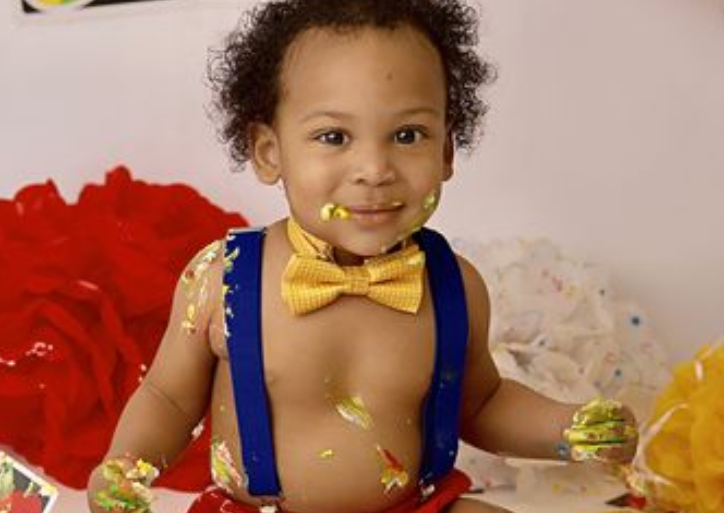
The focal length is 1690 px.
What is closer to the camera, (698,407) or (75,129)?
(698,407)

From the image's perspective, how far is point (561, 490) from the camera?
203cm

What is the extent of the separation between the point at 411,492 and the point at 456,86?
0.38 meters

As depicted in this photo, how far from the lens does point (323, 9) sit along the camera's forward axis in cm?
153

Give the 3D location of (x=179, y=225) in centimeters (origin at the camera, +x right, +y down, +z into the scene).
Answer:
(-23, -4, 210)

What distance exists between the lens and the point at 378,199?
1.48m

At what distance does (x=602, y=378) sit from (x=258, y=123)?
73 cm

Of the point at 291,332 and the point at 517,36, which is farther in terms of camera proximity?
the point at 517,36

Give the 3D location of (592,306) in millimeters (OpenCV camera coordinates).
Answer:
(289, 64, 2159)

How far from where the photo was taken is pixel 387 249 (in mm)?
1547

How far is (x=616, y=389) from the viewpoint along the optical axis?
7.10 ft

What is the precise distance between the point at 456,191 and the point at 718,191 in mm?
353

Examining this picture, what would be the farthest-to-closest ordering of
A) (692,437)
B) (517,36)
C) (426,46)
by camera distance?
(517,36) → (692,437) → (426,46)

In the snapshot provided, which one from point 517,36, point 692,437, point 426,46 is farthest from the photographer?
point 517,36

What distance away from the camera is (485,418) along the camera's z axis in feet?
5.38

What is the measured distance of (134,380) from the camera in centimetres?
196

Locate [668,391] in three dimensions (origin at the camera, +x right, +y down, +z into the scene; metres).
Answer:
(0.36, 0.16, 2.02)

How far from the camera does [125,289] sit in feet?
6.46

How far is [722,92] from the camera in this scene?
7.64 feet

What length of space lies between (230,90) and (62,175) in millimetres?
843

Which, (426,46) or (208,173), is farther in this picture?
(208,173)

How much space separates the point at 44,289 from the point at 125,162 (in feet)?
1.53

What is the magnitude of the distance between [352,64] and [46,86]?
3.27 feet
